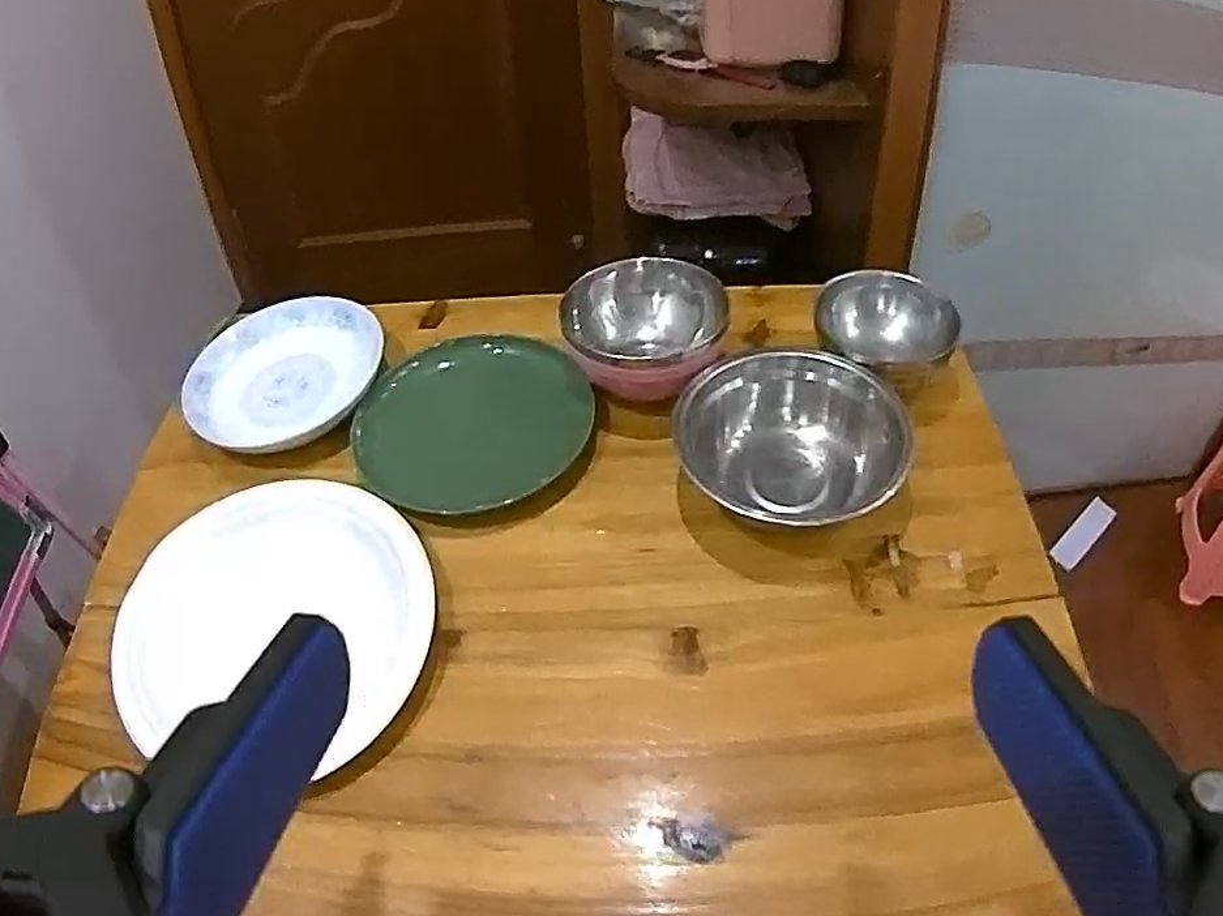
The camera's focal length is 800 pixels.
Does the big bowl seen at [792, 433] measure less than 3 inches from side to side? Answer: No
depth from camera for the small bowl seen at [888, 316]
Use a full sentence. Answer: In this image, the depth of the small bowl seen at [888, 316] is roughly 23.4 inches.
